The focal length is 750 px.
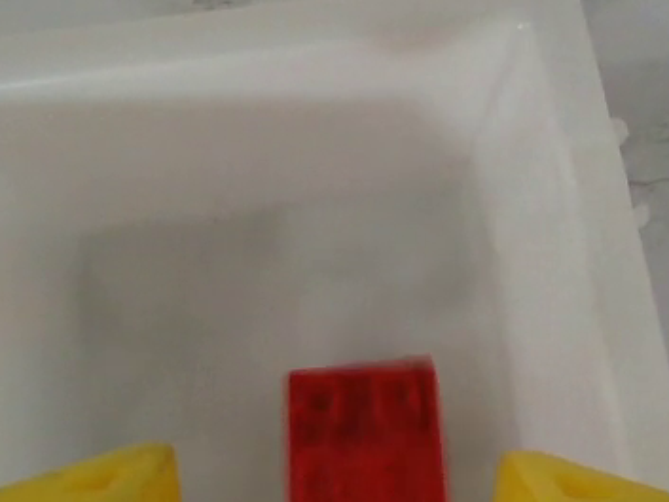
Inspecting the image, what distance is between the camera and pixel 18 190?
0.143m

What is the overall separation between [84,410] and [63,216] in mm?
47

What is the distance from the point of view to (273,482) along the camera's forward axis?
0.578 ft

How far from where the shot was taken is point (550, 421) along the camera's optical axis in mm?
144

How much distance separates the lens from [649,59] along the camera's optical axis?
201mm

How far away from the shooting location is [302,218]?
19.0cm

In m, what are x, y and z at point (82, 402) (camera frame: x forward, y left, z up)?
(0.180, 0.060, -0.036)

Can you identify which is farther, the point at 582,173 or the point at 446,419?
the point at 446,419

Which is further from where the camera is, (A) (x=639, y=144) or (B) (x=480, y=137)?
(A) (x=639, y=144)

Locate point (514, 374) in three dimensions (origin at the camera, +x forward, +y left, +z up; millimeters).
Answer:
(172, -41, -28)

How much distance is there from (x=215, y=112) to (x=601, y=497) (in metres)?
0.086

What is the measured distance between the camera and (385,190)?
0.187 metres

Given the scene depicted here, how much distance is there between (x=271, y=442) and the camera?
0.585 ft

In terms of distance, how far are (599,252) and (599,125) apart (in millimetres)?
20

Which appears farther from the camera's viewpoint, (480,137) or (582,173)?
(480,137)

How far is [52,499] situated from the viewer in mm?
76

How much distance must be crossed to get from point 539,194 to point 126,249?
10.8 centimetres
